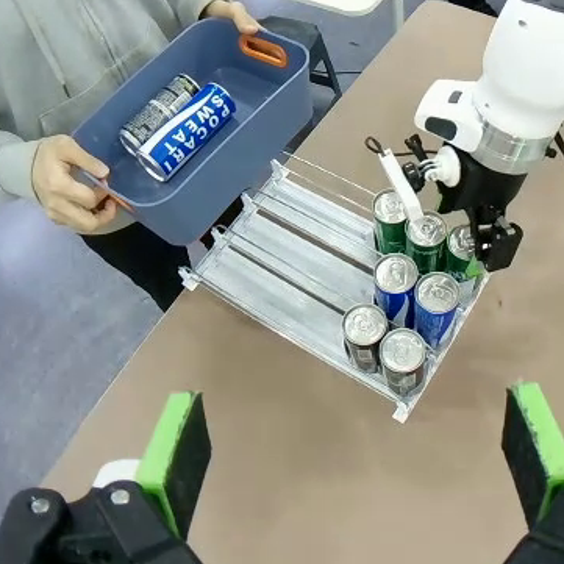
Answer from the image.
> From the camera's view, which of the two is not the leftmost: the blue can @ (210, 110) or the green can @ (422, 249)?
The green can
> If the green can @ (422, 249) is pushed straight away from the blue can @ (210, 110), which way does the green can @ (422, 249) slide in the image, right or left?
Right
